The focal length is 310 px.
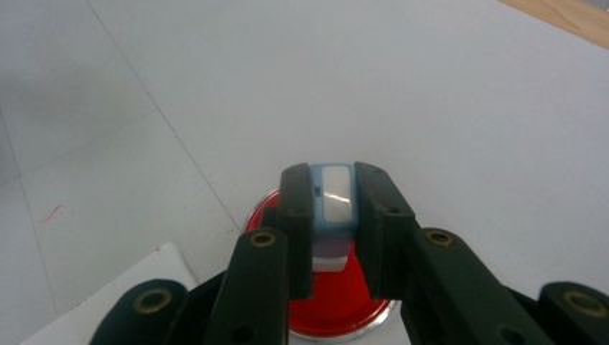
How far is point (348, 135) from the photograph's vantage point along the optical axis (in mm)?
200

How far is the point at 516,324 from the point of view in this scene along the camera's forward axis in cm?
4.7

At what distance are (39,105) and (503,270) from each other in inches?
12.34

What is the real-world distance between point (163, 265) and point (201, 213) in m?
0.03

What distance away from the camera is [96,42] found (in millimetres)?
263

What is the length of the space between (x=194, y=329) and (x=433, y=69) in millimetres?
234

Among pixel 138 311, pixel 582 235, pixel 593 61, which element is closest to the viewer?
pixel 138 311

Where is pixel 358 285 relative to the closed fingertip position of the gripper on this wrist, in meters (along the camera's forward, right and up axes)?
(0.026, 0.015, -0.044)

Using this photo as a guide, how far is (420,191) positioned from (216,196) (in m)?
0.12

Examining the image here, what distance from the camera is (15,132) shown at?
0.21 meters

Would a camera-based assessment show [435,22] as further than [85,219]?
Yes

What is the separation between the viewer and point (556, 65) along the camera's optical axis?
9.09 inches

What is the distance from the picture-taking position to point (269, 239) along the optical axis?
0.235 feet

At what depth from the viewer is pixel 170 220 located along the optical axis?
0.17 meters

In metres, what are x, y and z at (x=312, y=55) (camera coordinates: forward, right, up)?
(0.245, 0.007, 0.091)

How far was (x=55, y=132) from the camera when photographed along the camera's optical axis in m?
0.21

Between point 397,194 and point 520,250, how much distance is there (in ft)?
0.39

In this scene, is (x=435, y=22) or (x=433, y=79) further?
(x=435, y=22)

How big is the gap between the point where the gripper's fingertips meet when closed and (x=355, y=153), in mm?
86

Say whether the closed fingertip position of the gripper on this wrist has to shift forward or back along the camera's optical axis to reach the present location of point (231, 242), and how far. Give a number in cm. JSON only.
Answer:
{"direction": "forward", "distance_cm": 5.2}

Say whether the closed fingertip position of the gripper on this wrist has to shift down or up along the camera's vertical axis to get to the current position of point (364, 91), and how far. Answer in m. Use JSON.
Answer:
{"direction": "up", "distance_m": 0.064}

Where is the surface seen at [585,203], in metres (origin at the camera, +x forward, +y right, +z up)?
(0.170, 0.154, -0.017)

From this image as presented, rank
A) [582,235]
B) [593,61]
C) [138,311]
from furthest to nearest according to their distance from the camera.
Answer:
[593,61] > [582,235] > [138,311]

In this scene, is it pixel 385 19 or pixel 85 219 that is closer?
pixel 85 219

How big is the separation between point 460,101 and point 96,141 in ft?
0.81

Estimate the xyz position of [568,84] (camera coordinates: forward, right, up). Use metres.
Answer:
(0.220, 0.188, 0.062)

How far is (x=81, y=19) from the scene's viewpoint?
0.28 meters
